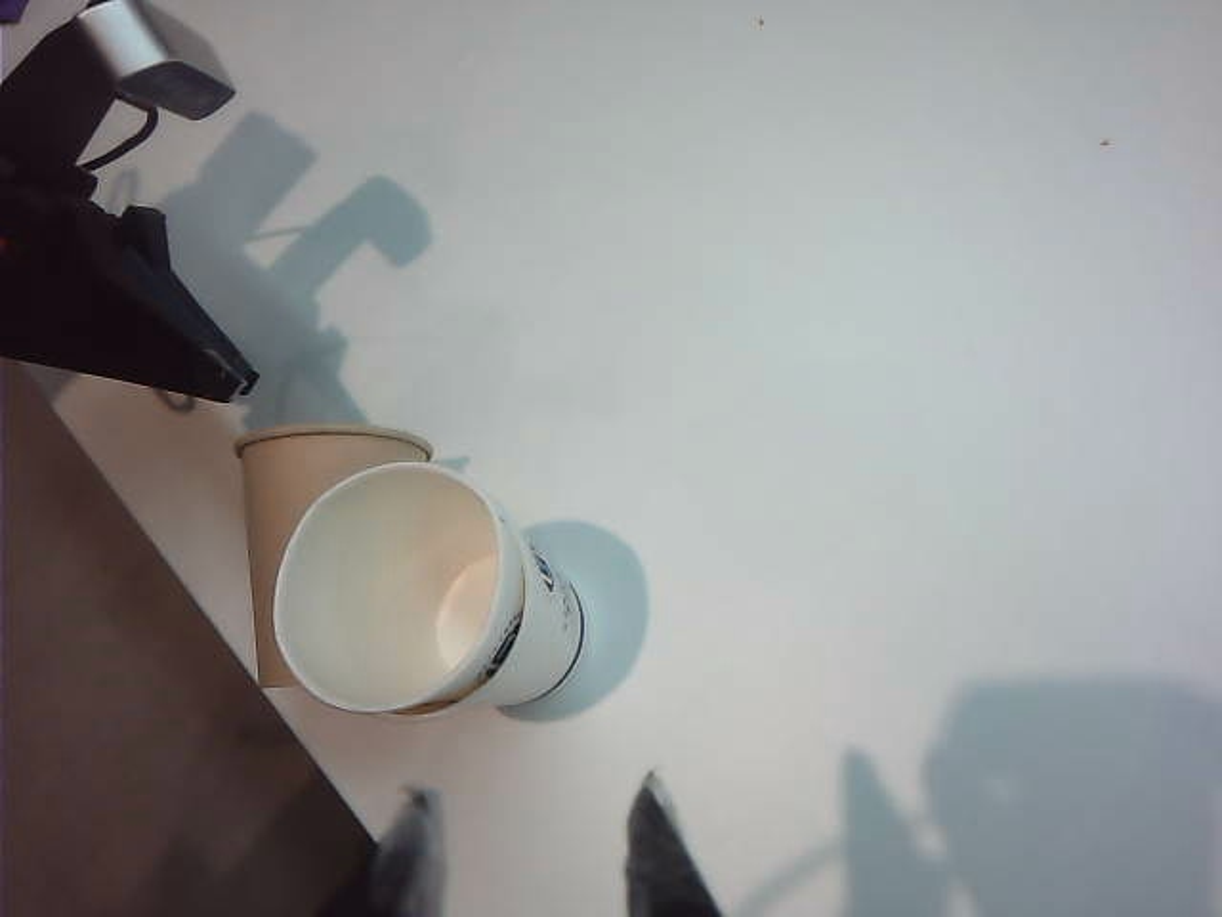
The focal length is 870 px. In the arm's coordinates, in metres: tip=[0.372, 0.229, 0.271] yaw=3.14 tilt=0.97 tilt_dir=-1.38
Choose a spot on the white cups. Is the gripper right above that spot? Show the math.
White cups: at (413, 583)
Going straight down, the gripper lands at: (778, 812)
Gap right in the image ≈ -0.132 m
Gap up in the image ≈ 0.080 m
Image right, in the arm's axes = (cos(yaw), sin(yaw)) = (cos(3.14), sin(3.14)) = (-1.000, 0.002)
Image up, in the arm's axes = (-sin(yaw), cos(yaw)) = (-0.002, -1.000)
Move = gap right · image right + gap up · image up = -0.132 · (-1.000, 0.002) + 0.080 · (-0.002, -1.000) = (0.132, -0.080) m
Target = tip + move = (0.372, 0.229) + (0.132, -0.080) = (0.504, 0.149) m
Distance to move = √(0.132² + (-0.080)²) = 0.154 m
Lined up (within 0.02 m)? 0.154 ≥ 0.02, so no
